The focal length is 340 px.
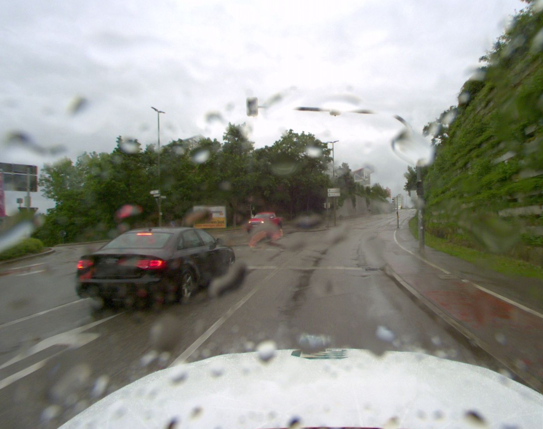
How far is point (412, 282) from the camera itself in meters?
7.08

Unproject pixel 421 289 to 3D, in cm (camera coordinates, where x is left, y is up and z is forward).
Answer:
(-293, -145, 634)

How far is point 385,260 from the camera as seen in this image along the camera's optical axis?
1120 cm

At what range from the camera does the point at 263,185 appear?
1889 inches

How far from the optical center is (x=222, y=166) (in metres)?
41.4

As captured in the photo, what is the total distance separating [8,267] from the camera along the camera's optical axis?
525 inches

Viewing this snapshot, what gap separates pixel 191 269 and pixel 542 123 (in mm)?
11632

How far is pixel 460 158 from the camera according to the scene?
58.7ft

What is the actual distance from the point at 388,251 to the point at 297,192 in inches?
1635

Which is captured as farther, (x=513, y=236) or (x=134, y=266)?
(x=513, y=236)

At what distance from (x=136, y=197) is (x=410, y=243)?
3161 cm

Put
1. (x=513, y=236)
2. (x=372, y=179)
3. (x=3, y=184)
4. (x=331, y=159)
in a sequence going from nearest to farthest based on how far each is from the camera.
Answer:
1. (x=513, y=236)
2. (x=3, y=184)
3. (x=372, y=179)
4. (x=331, y=159)

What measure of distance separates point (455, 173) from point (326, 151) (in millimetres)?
37232

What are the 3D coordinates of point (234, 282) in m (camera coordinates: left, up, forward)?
(0.86, -1.66, 8.59)

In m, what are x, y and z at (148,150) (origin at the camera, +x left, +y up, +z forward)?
(13.81, 7.28, 41.83)

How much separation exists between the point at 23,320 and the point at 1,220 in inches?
586

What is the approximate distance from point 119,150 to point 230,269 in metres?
36.7

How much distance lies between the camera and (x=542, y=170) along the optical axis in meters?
9.00

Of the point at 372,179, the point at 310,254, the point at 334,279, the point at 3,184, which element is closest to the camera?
the point at 334,279

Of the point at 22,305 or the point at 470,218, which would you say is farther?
the point at 470,218

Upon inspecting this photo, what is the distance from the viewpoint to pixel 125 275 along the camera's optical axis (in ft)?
18.7

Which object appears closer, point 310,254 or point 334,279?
point 334,279

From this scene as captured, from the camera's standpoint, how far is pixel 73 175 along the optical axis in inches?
2297
